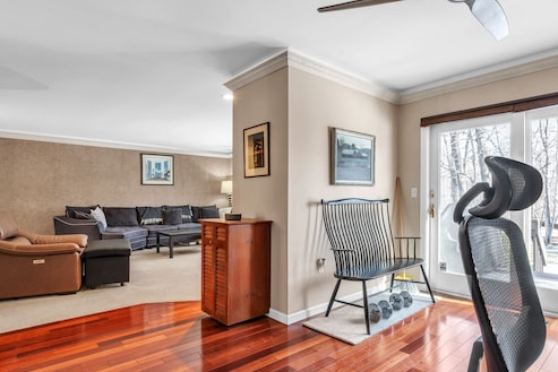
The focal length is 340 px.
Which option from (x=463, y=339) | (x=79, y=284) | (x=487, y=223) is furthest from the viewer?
(x=79, y=284)

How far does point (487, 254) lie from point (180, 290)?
141 inches

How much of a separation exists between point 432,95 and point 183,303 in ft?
11.5

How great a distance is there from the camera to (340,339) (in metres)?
2.53

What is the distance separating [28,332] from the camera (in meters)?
2.71

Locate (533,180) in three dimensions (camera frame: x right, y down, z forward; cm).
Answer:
(82, -2, 108)

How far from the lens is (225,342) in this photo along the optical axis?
8.23 ft

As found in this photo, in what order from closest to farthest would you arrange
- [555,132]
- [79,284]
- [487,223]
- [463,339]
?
1. [487,223]
2. [463,339]
3. [555,132]
4. [79,284]

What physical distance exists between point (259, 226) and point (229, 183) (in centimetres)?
607

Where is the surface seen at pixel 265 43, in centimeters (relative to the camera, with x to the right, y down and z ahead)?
(-11, -115, 278)

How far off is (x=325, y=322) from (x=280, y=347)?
0.59 m

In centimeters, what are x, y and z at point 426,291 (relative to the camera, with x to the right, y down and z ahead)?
(167, 120, 378)

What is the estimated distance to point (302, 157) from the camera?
3.02 m

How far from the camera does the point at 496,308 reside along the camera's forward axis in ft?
3.19

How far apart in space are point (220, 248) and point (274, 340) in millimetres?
877

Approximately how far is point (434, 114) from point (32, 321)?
14.7ft

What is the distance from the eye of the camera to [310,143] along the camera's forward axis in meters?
3.09

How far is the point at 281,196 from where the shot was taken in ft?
9.72

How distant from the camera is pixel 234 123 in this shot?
3.54m

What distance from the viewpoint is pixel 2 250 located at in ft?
11.4

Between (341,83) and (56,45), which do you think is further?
(341,83)

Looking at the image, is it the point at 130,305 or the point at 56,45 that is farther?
the point at 130,305
